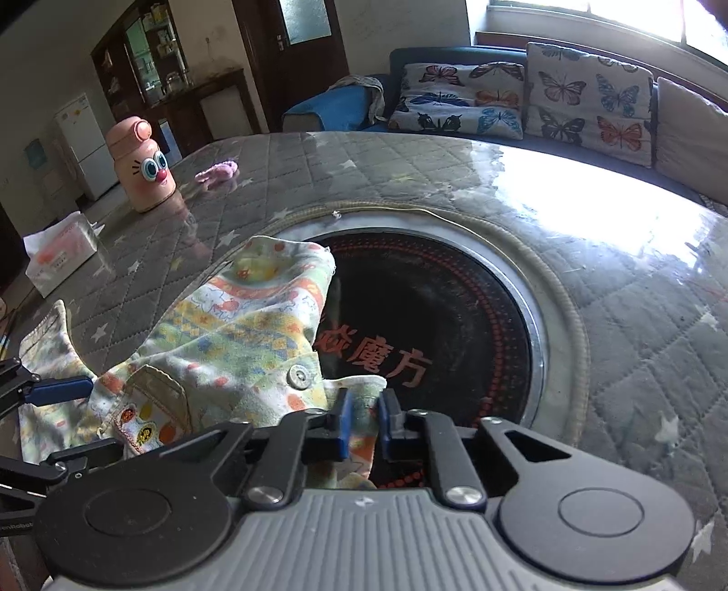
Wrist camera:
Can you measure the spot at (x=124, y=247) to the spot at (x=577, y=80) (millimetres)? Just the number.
1643

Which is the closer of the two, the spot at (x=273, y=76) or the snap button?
snap button

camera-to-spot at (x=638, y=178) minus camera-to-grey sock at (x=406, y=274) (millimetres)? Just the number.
not visible

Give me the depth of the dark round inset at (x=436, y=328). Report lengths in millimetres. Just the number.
207

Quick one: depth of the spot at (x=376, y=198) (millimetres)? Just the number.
316

